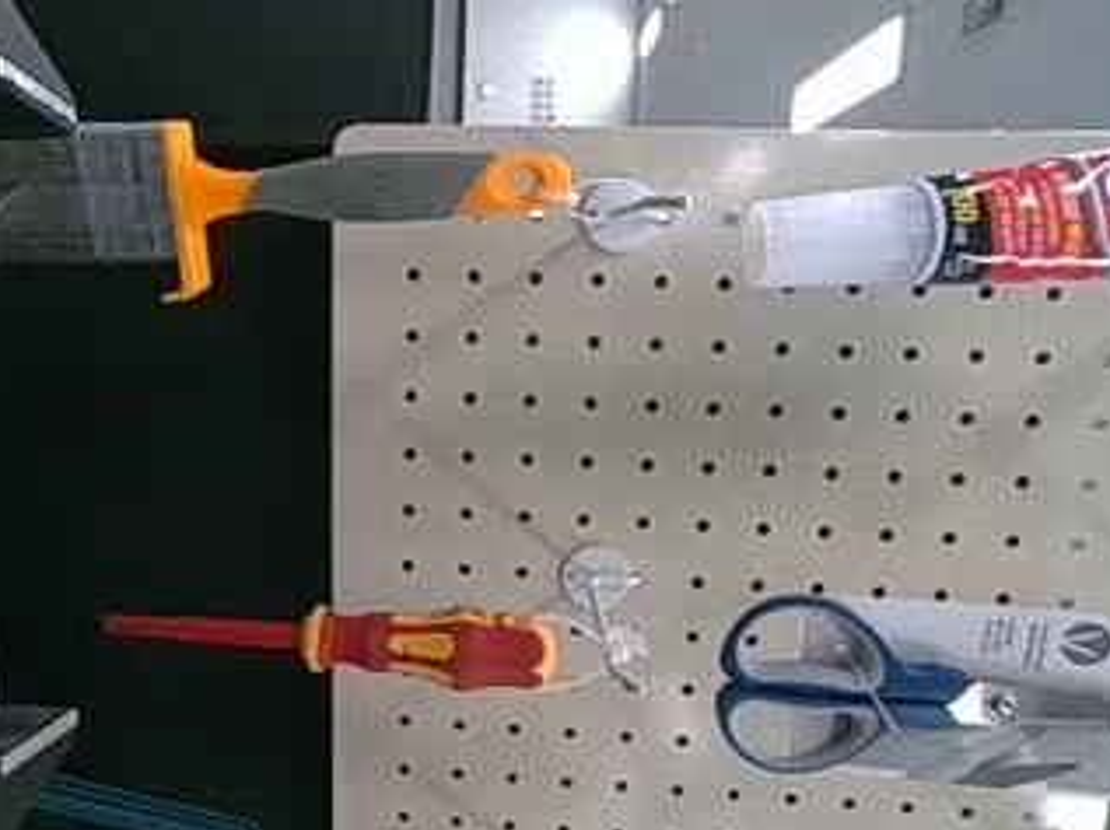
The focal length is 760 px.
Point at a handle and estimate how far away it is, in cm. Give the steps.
Position in the image: (474, 649)
Edge pixels: (302, 647), (555, 647)
Size in the image = 555 − 302 = 253 px
Physical size ≈ 9.8 cm
Depth = focal length × physical size / size in the image = 760 × 9.8 / 253 = 29.4 cm
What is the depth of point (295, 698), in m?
0.43
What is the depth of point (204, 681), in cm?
42.8
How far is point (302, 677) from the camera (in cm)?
42.5
